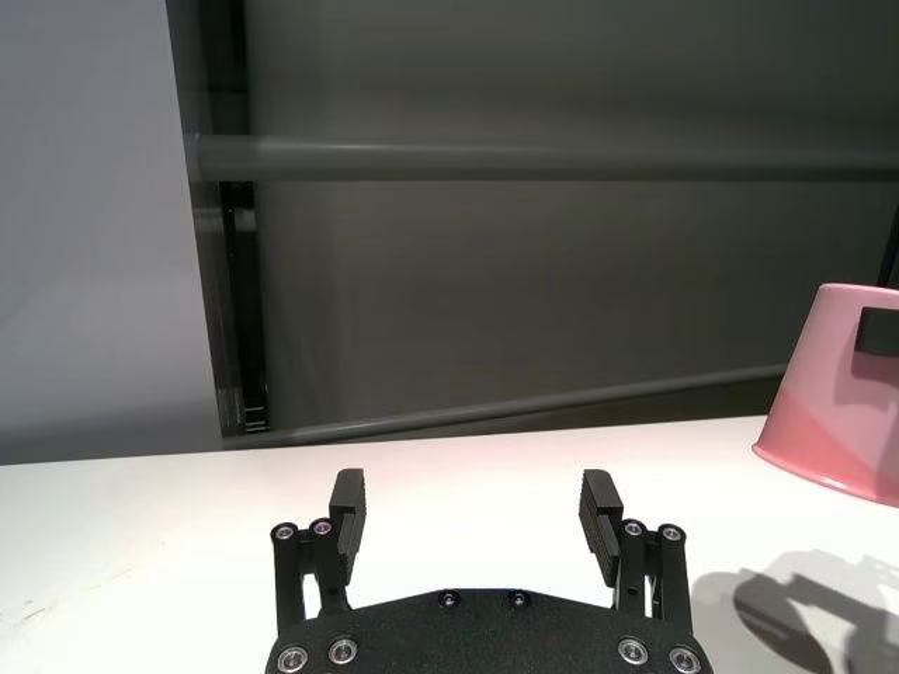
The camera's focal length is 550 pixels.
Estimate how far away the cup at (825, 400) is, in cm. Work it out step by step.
True size ~ 8.5 cm
Edges: (825, 284), (825, 486)
Size in pixels = 486 - 284 = 202 px
Distance from the camera = focal length * true size / size in pixels = 550 * 8.5 / 202 = 23.1 cm
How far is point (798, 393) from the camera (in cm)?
23.5
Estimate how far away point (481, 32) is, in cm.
80.7
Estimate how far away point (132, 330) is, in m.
0.46
